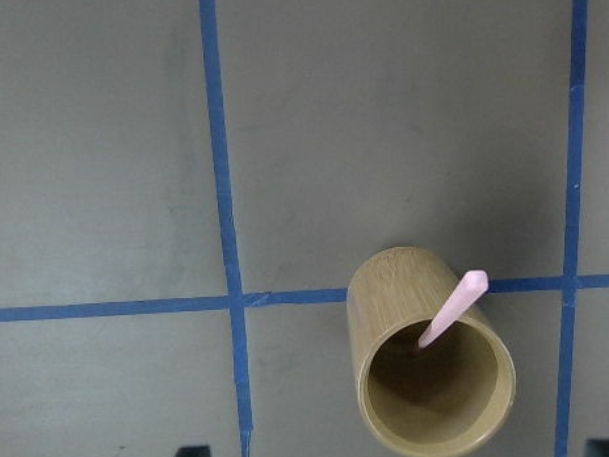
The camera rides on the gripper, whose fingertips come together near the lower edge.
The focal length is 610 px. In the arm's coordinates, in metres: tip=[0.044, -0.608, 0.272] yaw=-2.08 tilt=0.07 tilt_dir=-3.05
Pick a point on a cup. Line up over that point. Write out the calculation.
Cup: at (439, 399)
Going straight down, the gripper lands at: (351, 253)
Offset right in the picture: about 0.048 m
Offset up in the picture: about -0.075 m
Picture right, in the arm's axes = (cos(yaw), sin(yaw)) = (cos(-2.08), sin(-2.08)) = (-0.487, -0.873)
Picture up, in the arm's axes = (-sin(yaw), cos(yaw)) = (0.873, -0.487)
Move = offset right * picture right + offset up * picture up = 0.048 * (-0.487, -0.873) + (-0.075) * (0.873, -0.487) = (-0.089, -0.005) m
Goal = tip + move = (0.044, -0.608) + (-0.089, -0.005) = (-0.045, -0.613) m
Distance to move = sqrt((-0.089)^2 + (-0.005)^2) = 0.089 m
Already lined up (within 0.02 m)? 0.089 >= 0.02, so no
